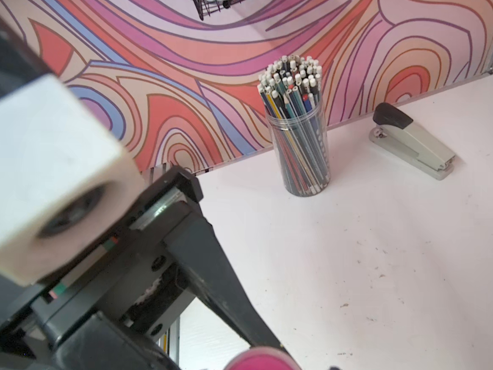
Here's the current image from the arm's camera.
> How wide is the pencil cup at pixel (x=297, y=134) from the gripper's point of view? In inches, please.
Approximately 3.1 inches.
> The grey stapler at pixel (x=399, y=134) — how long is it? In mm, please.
Roughly 145 millimeters.
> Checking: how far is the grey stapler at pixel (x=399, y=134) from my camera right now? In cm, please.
Depth: 46.7 centimeters.
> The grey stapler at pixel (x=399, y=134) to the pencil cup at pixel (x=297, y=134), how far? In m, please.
Roughly 0.185 meters.
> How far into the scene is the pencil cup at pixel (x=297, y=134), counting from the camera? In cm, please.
Roughly 40.3 centimeters.
